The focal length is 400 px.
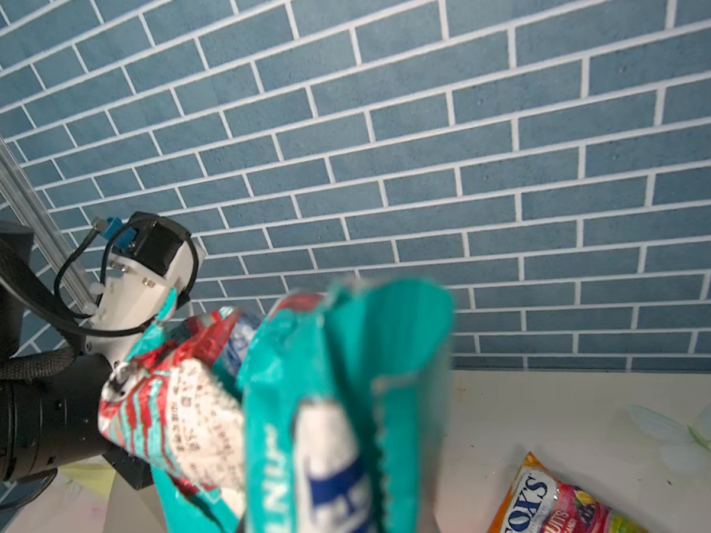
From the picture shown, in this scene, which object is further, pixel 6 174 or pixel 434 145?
pixel 6 174

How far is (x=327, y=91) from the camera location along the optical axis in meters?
0.463

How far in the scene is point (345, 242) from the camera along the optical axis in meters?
0.571

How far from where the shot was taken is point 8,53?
20.58 inches

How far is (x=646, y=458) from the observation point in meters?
0.470

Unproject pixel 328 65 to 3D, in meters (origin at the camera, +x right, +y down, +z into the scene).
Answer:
(-0.032, -0.212, 0.447)

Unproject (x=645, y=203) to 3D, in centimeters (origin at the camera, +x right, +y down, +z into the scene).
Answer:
(30.8, -6.4, 46.0)

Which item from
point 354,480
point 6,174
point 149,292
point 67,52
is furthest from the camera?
point 6,174

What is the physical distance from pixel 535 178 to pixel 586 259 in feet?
0.394

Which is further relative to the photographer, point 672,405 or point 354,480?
point 672,405

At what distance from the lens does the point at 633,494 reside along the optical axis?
445mm

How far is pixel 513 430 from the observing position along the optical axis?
52.7 cm

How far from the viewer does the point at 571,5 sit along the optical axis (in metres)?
0.379

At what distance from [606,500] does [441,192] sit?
353 mm

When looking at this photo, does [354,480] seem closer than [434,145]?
Yes

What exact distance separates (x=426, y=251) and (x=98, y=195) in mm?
539

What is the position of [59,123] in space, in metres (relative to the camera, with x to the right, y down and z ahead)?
(-0.454, -0.205, 0.569)

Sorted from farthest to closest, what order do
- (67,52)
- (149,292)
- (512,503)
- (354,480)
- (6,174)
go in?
(6,174)
(67,52)
(512,503)
(149,292)
(354,480)

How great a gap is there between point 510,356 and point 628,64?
37.4 centimetres

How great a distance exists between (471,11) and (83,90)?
20.35 inches

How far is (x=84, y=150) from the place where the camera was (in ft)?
1.926

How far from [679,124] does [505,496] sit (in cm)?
40.0

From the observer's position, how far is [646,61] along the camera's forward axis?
392 mm
